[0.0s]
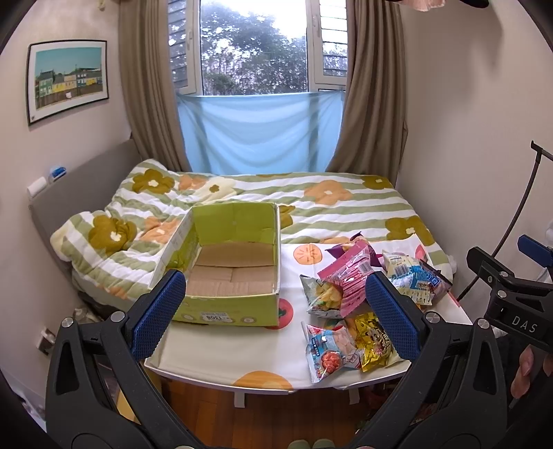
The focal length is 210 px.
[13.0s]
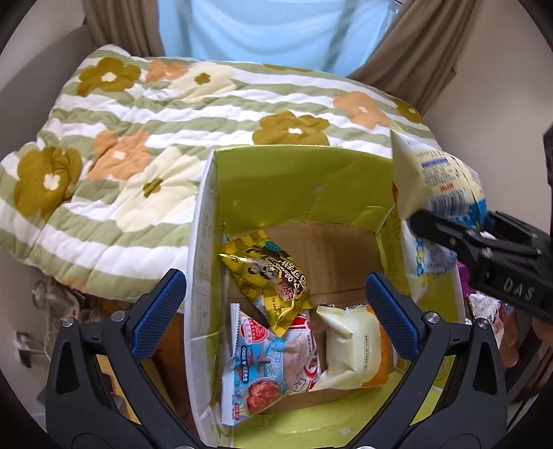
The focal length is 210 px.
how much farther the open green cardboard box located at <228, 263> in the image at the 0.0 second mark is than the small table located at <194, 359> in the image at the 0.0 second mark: 26.7 cm.
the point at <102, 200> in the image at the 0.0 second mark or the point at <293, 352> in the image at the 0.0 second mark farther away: The point at <102, 200> in the image at the 0.0 second mark.
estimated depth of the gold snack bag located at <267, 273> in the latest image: 23.6 cm.
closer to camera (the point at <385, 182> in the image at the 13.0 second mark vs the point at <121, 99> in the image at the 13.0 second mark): The point at <385, 182> in the image at the 13.0 second mark.
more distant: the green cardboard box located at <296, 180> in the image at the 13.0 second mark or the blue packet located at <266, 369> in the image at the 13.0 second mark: The green cardboard box.
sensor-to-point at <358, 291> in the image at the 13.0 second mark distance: 29.2 cm.
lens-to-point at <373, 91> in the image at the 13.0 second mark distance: 106.4 cm.
